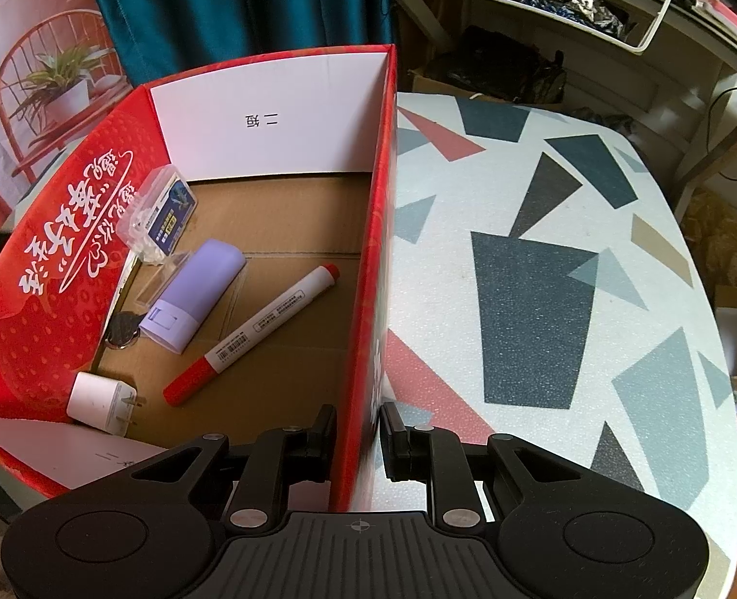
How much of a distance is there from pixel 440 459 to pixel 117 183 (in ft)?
1.014

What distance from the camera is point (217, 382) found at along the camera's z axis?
8.70 inches

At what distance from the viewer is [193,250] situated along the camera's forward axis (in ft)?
0.939

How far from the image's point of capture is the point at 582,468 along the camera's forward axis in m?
0.065

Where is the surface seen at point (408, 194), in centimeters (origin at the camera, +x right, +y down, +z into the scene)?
(3.7, -9.5, 31.8)

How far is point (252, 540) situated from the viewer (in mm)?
47

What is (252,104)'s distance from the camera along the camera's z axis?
27.1cm

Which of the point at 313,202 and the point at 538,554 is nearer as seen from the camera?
the point at 538,554

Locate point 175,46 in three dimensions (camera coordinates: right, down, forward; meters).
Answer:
(-0.292, -0.404, 0.402)

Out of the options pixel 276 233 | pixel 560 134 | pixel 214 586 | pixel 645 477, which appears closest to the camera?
pixel 214 586

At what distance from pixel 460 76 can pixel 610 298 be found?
0.707 m

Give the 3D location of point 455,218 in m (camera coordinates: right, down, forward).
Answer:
(0.074, -0.069, 0.300)

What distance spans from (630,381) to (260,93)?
1.216 feet

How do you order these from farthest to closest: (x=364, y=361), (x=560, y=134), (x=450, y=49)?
(x=450, y=49) > (x=560, y=134) > (x=364, y=361)

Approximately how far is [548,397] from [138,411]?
280 millimetres

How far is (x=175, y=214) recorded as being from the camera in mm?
282

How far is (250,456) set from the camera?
0.075m

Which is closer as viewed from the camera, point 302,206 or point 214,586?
point 214,586

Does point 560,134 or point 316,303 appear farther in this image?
point 560,134

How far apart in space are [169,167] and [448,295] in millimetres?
269

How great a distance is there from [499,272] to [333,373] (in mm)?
147

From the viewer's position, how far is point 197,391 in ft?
0.713

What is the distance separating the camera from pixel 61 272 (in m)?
0.186
